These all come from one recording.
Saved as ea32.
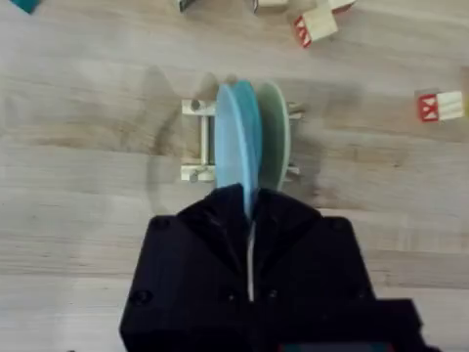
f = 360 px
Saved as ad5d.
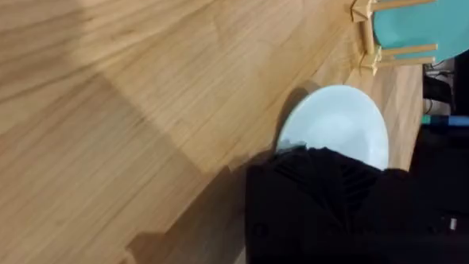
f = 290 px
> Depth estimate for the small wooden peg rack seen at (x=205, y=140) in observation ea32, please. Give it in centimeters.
37.3
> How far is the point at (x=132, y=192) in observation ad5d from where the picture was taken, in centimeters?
11.4
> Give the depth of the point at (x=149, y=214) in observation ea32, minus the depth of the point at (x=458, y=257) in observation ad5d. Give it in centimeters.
28.4
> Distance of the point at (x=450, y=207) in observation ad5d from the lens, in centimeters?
200.6
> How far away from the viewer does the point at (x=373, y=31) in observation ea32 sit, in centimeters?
39.3
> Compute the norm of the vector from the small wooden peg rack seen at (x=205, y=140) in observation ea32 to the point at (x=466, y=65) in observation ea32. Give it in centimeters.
31.9
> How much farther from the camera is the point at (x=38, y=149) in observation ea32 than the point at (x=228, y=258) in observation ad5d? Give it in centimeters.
20.0
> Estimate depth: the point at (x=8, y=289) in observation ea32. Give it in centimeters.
37.8
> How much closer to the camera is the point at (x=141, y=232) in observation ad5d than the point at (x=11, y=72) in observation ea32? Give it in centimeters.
23.8
